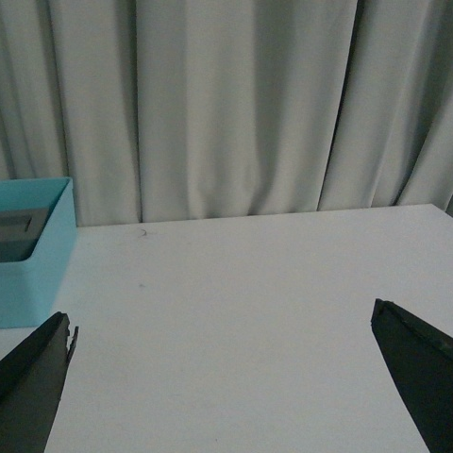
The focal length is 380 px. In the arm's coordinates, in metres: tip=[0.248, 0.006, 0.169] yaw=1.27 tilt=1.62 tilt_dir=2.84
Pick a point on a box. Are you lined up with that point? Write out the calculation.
Box: pixel (0, 301)
Spot straight below the gripper: below the image
Gap right in the image ≈ -0.220 m
Gap up in the image ≈ 0.266 m
Image right, in the arm's axes = (cos(yaw), sin(yaw)) = (cos(1.27), sin(1.27)) = (0.296, 0.955)
Image up, in the arm's axes = (-sin(yaw), cos(yaw)) = (-0.955, 0.296)
Move = gap right · image right + gap up · image up = -0.220 · (0.296, 0.955) + 0.266 · (-0.955, 0.296) = (-0.319, -0.131) m
Goal = tip + move = (0.248, 0.006) + (-0.319, -0.131) = (-0.071, -0.125) m
Length of the move = √((-0.319)² + (-0.131)²) = 0.345 m
Lined up (within 0.02 m)? 0.345 ≥ 0.02, so no
